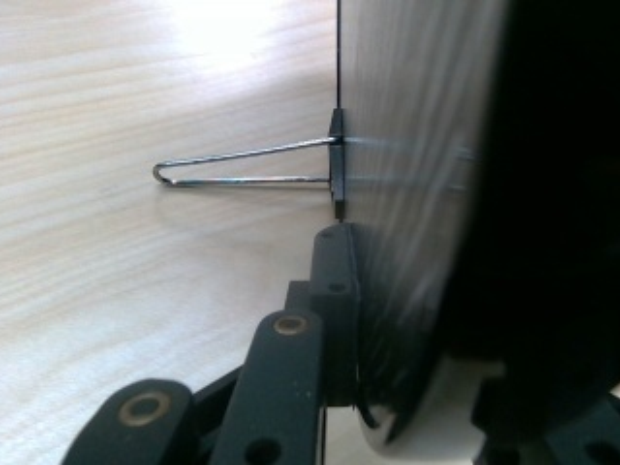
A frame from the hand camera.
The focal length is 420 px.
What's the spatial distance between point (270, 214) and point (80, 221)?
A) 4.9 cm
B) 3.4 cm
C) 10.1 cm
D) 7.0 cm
D
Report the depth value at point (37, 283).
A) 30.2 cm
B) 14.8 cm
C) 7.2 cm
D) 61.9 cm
B
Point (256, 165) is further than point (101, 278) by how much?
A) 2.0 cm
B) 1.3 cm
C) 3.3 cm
C
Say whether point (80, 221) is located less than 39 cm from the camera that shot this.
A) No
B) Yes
B
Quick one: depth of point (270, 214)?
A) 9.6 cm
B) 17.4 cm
B
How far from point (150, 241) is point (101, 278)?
2.1 cm
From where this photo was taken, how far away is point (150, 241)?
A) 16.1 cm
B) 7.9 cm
A
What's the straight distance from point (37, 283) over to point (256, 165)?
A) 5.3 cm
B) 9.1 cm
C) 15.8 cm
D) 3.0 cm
B
